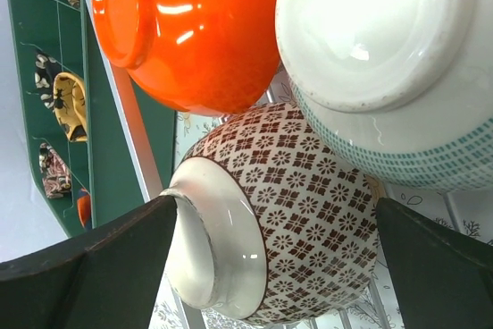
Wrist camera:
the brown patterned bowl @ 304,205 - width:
8.0 cm
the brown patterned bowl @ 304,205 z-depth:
12.9 cm
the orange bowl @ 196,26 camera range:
14.6 cm
